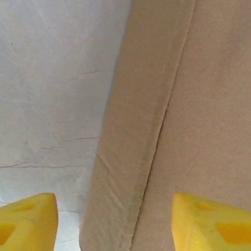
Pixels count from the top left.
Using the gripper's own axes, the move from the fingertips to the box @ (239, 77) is 4.9 centimeters to the right, 3.7 centimeters up and 3.0 centimeters forward.
